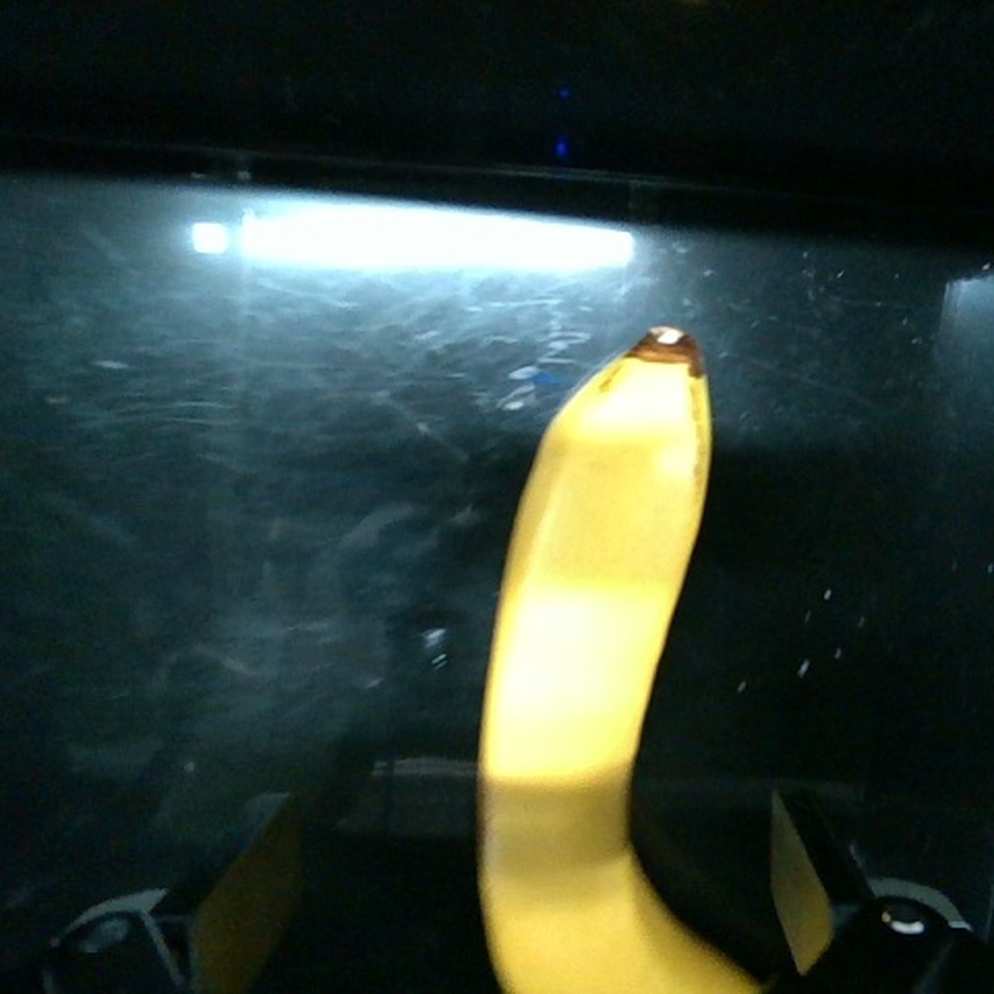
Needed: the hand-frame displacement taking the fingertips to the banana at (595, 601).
right by 1.1 centimeters, up by 4.4 centimeters and back by 0.2 centimeters

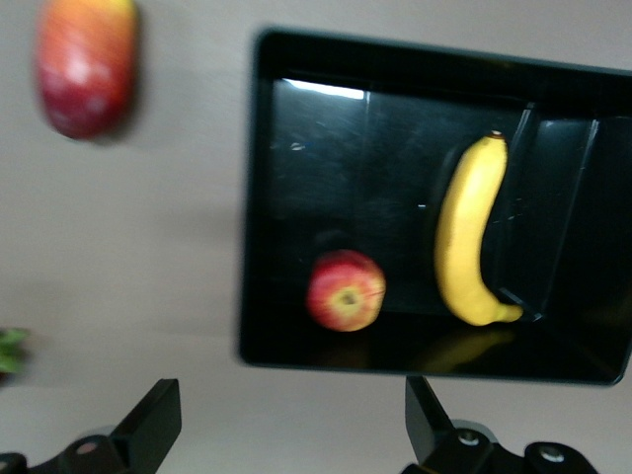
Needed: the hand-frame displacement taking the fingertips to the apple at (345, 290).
right by 3.2 centimeters, up by 0.6 centimeters and forward by 16.2 centimeters

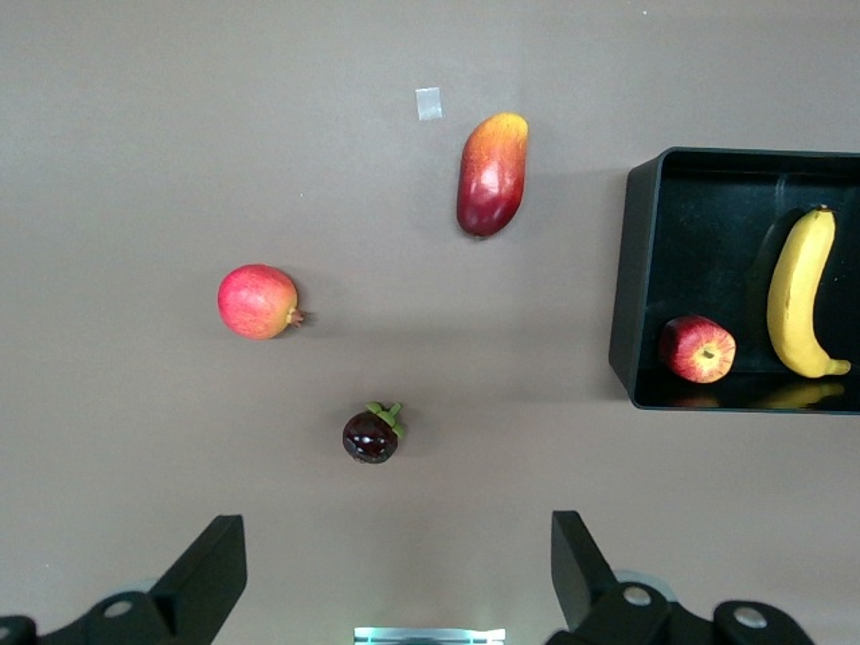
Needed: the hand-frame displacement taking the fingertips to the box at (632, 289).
right by 20.4 centimeters, up by 7.0 centimeters and forward by 35.3 centimeters

